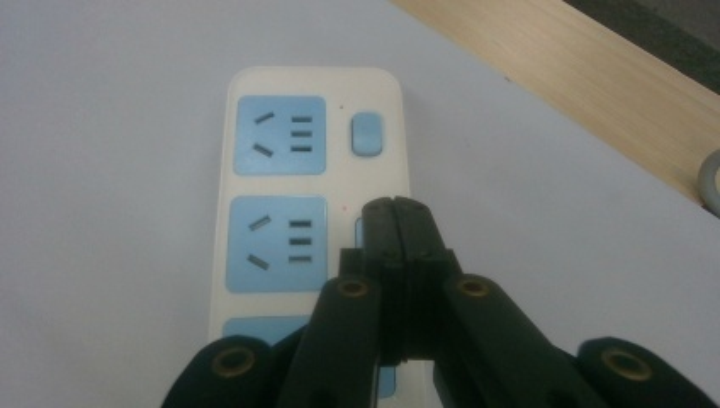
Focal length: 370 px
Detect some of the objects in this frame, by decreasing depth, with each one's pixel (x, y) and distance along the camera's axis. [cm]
- gray round object: [708, 191]; 19.4 cm
- white blue power strip: [304, 150]; 14.2 cm

